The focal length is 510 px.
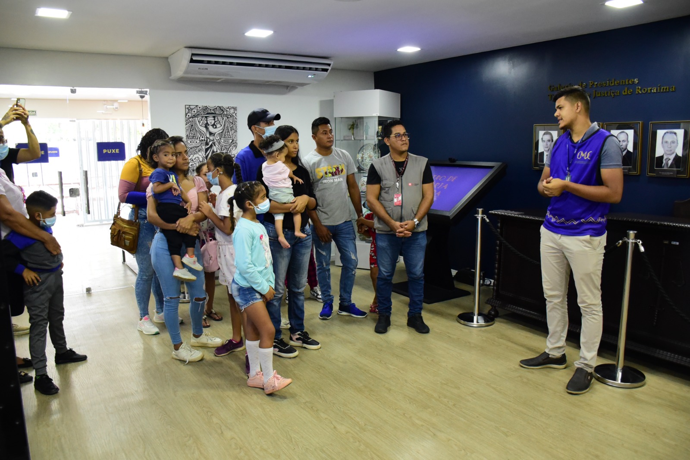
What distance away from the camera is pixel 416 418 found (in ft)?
9.32

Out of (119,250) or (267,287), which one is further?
(119,250)

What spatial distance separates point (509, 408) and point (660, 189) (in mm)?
2554

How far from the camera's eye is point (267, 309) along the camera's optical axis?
3.44 metres

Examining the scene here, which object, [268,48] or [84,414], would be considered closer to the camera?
[84,414]

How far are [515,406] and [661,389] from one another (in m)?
0.99

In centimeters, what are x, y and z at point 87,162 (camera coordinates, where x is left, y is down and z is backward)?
(454, -118, -899)

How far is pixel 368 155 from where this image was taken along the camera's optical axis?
6398 millimetres

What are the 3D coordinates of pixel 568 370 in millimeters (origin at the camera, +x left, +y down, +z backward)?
(-1506, 946, -3432)

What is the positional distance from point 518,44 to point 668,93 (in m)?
1.57

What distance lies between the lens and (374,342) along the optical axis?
3949mm

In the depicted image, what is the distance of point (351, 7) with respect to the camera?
12.4 ft

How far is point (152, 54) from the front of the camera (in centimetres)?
561

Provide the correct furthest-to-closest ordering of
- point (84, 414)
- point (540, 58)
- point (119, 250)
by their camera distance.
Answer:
point (119, 250) > point (540, 58) > point (84, 414)

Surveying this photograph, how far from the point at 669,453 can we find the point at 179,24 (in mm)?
4447

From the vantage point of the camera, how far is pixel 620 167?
2.97 meters

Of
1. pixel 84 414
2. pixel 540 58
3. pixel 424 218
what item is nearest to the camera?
pixel 84 414

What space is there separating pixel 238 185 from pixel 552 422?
2219 millimetres

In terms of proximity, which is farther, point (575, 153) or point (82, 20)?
point (82, 20)

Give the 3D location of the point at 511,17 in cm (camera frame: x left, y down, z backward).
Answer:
(-135, -172, -412)

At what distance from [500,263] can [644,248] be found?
127cm

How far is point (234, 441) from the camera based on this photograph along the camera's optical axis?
2.63 meters

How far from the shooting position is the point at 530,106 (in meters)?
5.26
